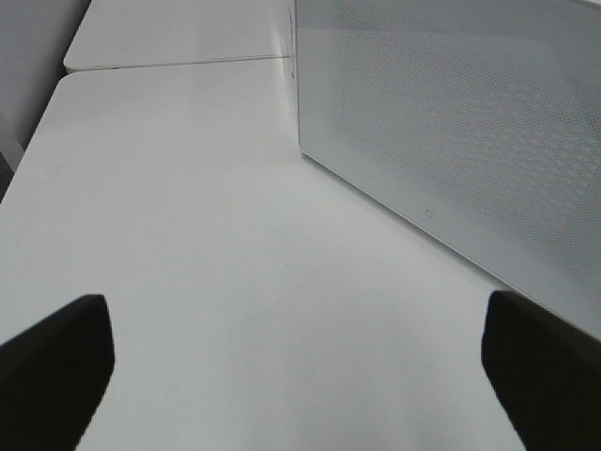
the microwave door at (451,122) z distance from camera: 36.1cm
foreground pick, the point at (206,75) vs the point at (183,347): the point at (183,347)
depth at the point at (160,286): 43.3cm
